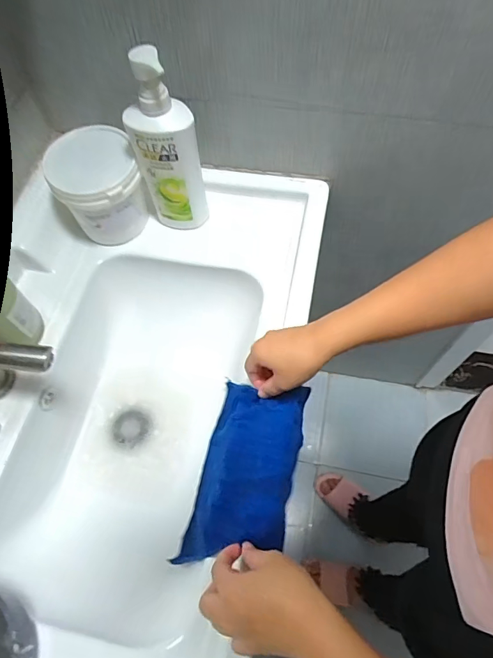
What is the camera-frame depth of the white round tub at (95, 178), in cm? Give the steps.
Edges: (76, 128), (116, 245)
Physical size across the view ≈ 17.8 cm
Size in the image = √((116 − 76)² + (245 − 128)²) = 124 px
Focal length ≈ 420 px
Distance from the camera = focal length × physical size ÷ size in the image = 420 × 17.8 ÷ 124 = 60.3 cm
